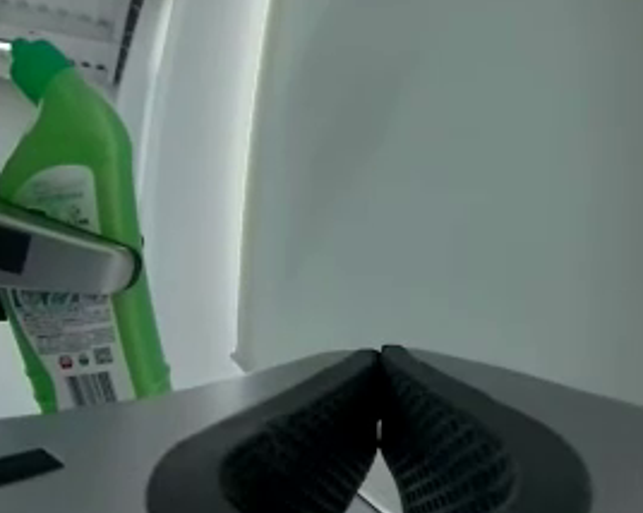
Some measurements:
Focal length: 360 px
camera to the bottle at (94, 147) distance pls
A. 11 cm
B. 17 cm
B
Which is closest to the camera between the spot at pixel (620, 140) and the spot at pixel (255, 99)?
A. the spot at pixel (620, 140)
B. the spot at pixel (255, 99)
A
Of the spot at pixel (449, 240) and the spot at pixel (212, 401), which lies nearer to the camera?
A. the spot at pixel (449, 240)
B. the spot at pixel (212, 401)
B
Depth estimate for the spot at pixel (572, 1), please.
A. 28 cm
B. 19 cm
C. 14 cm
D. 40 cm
B
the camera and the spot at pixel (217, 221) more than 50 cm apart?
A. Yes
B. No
A
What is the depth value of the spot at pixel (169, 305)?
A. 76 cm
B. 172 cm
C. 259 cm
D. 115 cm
A
